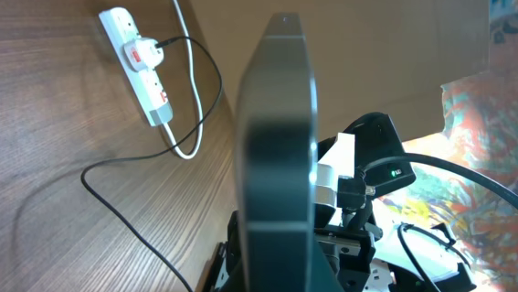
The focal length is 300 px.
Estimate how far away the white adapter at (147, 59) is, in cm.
49.8
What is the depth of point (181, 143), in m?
0.63
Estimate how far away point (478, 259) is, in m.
3.23
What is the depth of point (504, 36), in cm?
238.7
